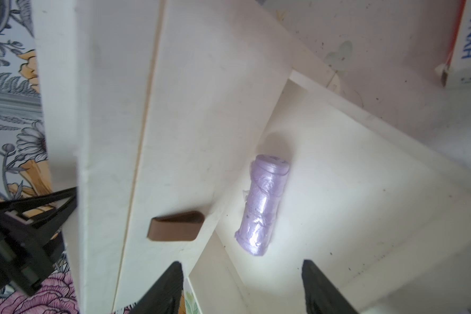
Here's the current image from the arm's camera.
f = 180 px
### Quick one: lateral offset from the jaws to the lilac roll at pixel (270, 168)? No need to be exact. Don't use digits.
right three centimetres

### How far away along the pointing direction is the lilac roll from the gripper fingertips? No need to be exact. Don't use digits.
nine centimetres

